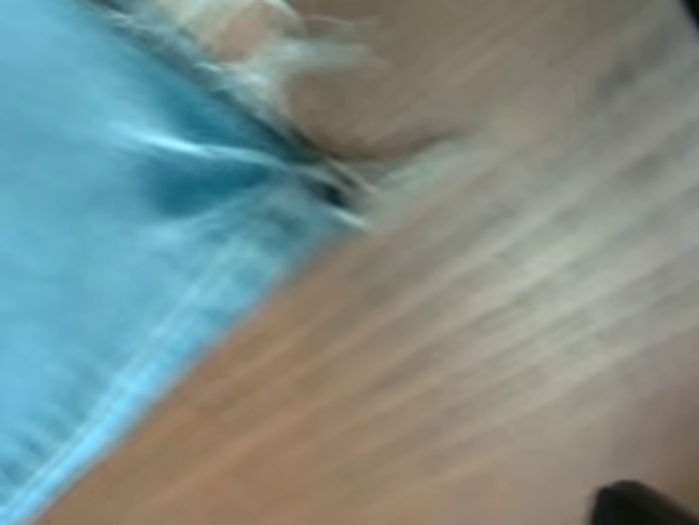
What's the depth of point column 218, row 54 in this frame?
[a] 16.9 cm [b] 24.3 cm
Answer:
a
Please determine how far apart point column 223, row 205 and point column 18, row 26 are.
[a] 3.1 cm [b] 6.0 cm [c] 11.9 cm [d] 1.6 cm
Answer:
b
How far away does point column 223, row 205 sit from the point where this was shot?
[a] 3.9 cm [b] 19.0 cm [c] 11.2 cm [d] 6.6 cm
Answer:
b
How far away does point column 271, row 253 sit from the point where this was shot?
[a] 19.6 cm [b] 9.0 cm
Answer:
a
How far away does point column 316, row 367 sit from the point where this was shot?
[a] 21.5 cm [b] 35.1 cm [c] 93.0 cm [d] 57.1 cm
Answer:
a
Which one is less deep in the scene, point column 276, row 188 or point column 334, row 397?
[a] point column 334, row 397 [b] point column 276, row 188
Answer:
b
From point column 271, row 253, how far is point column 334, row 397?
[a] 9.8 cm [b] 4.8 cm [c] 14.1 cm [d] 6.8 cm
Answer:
b
